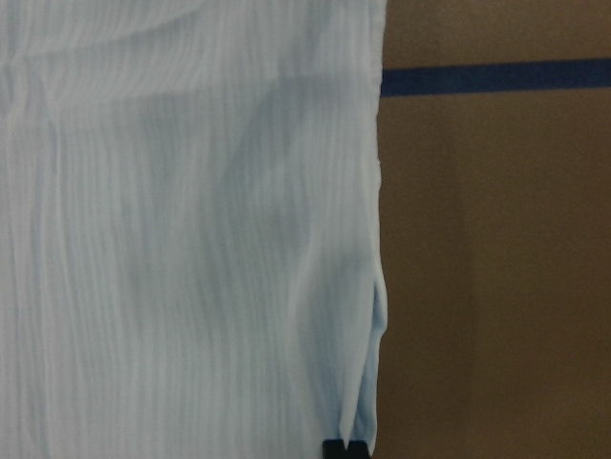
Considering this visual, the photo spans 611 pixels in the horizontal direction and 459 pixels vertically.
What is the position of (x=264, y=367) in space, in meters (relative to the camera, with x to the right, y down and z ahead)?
(-0.017, 0.055, 0.175)

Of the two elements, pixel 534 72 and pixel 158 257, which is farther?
pixel 158 257

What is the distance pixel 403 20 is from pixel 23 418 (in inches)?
8.98

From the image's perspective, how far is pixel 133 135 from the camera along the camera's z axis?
17.5cm

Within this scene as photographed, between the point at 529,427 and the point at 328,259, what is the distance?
0.099 meters

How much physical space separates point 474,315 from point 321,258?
61 mm

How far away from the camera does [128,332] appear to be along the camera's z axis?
18.2 cm

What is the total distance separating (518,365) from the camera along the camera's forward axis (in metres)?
0.165

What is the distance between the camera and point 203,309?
17.7 cm

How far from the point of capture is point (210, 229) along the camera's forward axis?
0.568 feet

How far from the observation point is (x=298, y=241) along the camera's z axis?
0.169 metres

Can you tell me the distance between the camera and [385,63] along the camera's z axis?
163 millimetres

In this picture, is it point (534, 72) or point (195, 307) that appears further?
point (195, 307)

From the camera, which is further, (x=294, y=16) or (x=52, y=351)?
(x=52, y=351)

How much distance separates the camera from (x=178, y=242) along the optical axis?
0.175 metres

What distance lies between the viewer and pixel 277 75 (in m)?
0.164

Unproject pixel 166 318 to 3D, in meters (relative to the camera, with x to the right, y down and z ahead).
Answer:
(-0.057, 0.037, 0.180)

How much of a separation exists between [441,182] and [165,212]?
107mm

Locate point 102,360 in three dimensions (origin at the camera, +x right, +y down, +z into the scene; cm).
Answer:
(-8.6, 5.5, 18.5)

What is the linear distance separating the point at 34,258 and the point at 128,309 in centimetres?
4.6

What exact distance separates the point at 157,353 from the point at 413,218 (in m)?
0.117
